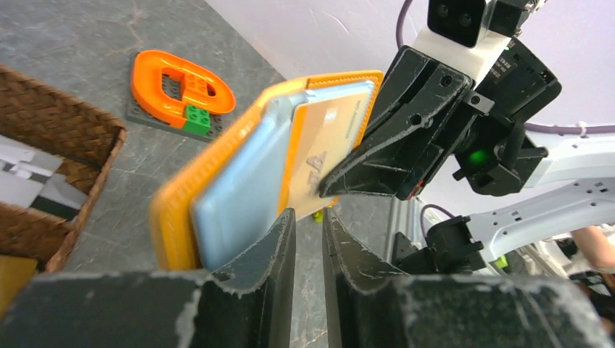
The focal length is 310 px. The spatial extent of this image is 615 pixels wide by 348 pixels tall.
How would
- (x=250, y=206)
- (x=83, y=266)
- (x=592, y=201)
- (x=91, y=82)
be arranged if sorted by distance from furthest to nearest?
(x=592, y=201), (x=91, y=82), (x=83, y=266), (x=250, y=206)

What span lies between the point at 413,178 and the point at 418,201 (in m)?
0.61

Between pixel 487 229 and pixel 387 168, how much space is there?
32.2cm

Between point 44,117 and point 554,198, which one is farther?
point 554,198

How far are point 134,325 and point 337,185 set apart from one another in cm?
17.5

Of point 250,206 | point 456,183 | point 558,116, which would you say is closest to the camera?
point 250,206

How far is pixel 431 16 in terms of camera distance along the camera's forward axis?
0.22m

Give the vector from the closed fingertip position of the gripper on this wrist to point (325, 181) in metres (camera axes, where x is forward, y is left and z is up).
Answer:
(0.047, -0.010, 0.014)

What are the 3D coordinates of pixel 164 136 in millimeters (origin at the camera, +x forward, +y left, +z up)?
(396, 188, 49)

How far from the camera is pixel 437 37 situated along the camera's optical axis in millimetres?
228

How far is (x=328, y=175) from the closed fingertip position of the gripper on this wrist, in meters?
0.05

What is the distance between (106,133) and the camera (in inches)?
11.03

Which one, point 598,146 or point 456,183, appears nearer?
point 598,146

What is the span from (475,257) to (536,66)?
29.7cm

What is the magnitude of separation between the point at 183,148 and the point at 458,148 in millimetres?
325

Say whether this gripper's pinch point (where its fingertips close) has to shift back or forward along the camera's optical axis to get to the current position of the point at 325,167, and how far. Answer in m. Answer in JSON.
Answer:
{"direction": "forward", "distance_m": 0.041}

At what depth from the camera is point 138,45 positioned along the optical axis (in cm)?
46.3

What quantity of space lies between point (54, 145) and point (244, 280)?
0.32 meters

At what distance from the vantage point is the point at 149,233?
312mm

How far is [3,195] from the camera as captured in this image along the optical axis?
23.4cm

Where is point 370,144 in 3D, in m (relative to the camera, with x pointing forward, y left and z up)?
(0.203, -0.038, 0.020)

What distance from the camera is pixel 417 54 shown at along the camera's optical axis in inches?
8.63

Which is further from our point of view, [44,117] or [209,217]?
[44,117]

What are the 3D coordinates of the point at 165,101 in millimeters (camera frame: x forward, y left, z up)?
(396, 186, 93)

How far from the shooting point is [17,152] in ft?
0.85

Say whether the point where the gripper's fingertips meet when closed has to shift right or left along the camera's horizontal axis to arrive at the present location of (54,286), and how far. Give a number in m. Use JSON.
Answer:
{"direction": "left", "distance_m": 0.026}

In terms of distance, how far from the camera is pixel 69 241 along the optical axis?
0.650 feet
